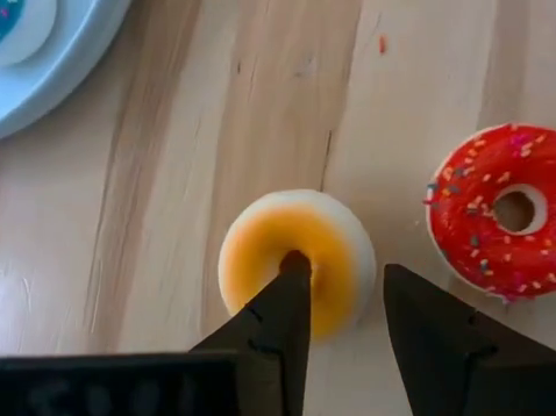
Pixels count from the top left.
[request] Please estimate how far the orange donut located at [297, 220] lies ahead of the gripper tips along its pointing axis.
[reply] 0.6 centimetres
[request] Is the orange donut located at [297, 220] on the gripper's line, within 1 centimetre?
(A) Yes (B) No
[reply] (B) No
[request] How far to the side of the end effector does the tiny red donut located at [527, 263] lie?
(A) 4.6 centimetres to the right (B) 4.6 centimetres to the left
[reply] (A) 4.6 centimetres to the right
